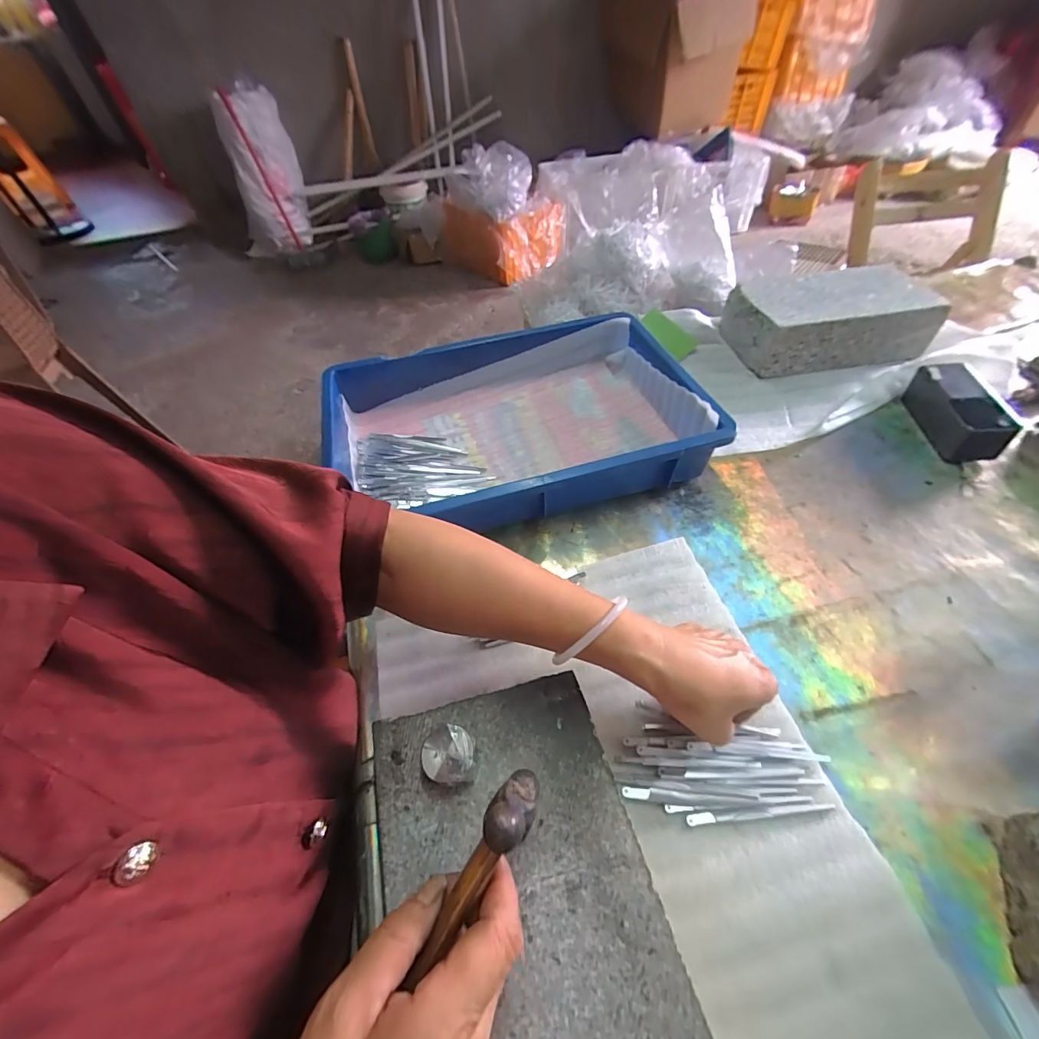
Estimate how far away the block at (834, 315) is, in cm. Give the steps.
Endpoints: (719, 332), (950, 306)
Real size ≈ 34.0 cm
Size in pixels = √((950 − 719)² + (332 − 306)²) = 232 px
Focal length ≈ 440 px
Depth = focal length × real size ÷ size in pixels = 440 × 34.0 ÷ 232 = 64.5 cm
